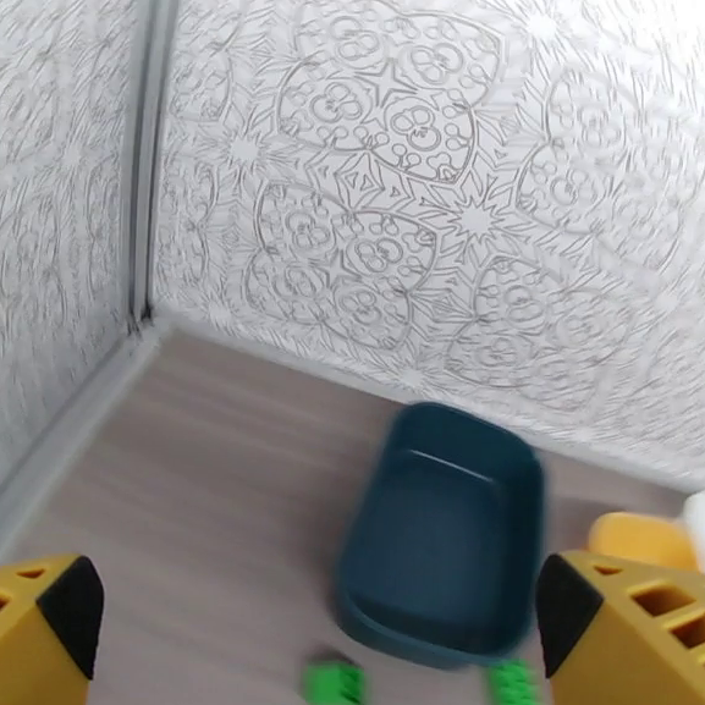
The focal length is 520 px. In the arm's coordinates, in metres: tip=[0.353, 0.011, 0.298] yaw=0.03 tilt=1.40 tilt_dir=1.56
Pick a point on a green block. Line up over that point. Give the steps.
Green block: pixel (331, 683)
Where the gripper would land: below the picture
Offset right in the picture ≈ 0.080 m
Offset up in the picture ≈ 0.052 m
Picture right, in the arm's axes = (cos(yaw), sin(yaw)) = (cos(0.03), sin(0.03)) = (1.000, 0.030)
Picture up, in the arm's axes = (-sin(yaw), cos(yaw)) = (-0.030, 1.000)
Move = offset right × picture right + offset up × picture up = 0.080 × (1.000, 0.030) + 0.052 × (-0.030, 1.000) = (0.078, 0.054) m
Goal = tip + move = (0.353, 0.011) + (0.078, 0.054) = (0.431, 0.065) m
Length of the move = √(0.078² + 0.054²) = 0.095 m
Lined up before moving (within 0.02 m)? 0.095 ≥ 0.02, so no
